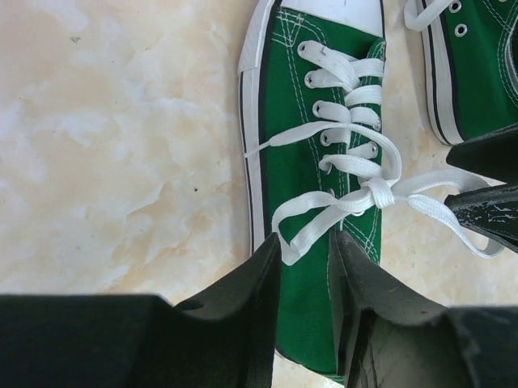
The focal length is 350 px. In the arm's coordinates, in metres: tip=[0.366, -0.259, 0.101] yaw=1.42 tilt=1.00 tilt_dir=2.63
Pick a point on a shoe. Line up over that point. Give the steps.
Shoe: at (481, 101)
Where the gripper would land: (246, 229)
Gap right in the image ≈ 0.166 m
Gap up in the image ≈ 0.094 m
Image right, in the arm's axes = (cos(yaw), sin(yaw)) = (cos(1.42), sin(1.42)) = (0.150, 0.989)
Image up, in the arm's axes = (-sin(yaw), cos(yaw)) = (-0.989, 0.150)
Move = gap right · image right + gap up · image up = 0.166 · (0.150, 0.989) + 0.094 · (-0.989, 0.150) = (-0.068, 0.178) m
Target = tip + move = (0.366, -0.259) + (-0.068, 0.178) = (0.298, -0.081) m
Length of the move = √((-0.068)² + 0.178²) = 0.191 m
Lined up before the move (within 0.02 m)? 0.191 ≥ 0.02, so no
